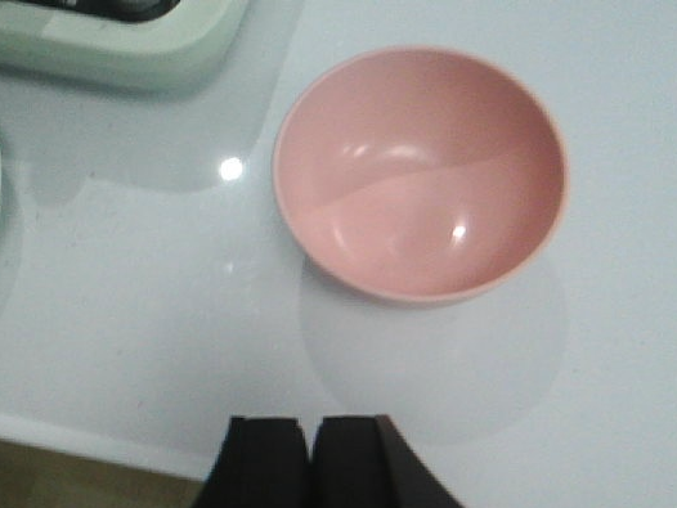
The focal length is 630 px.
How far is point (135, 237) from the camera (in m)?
0.350
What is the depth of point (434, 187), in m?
0.337
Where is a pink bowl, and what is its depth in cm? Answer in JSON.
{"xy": [421, 161], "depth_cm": 34.3}
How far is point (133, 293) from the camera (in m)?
0.338
